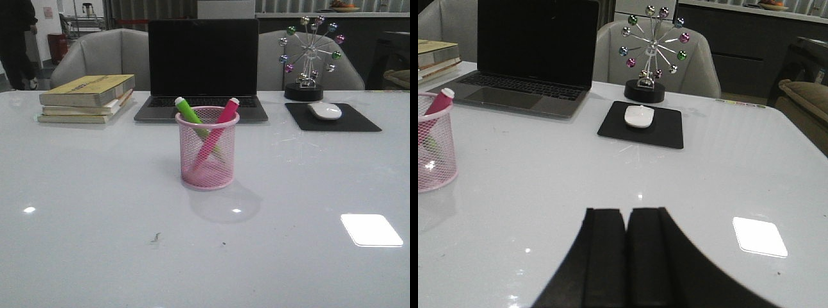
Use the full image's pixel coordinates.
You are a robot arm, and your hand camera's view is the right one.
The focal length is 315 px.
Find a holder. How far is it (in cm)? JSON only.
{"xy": [434, 150], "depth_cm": 37.8}
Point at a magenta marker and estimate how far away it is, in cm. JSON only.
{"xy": [437, 105], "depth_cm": 37.8}
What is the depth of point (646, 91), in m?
0.778
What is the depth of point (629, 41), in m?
1.051
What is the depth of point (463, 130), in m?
0.542
